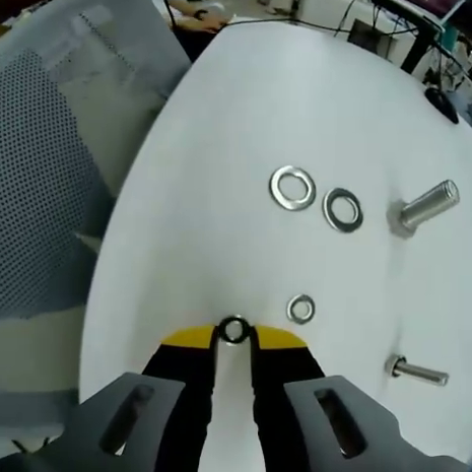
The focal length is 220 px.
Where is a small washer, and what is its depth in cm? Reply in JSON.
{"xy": [293, 205], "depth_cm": 14.0}
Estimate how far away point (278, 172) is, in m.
0.15
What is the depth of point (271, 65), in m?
0.19
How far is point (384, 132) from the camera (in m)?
0.17
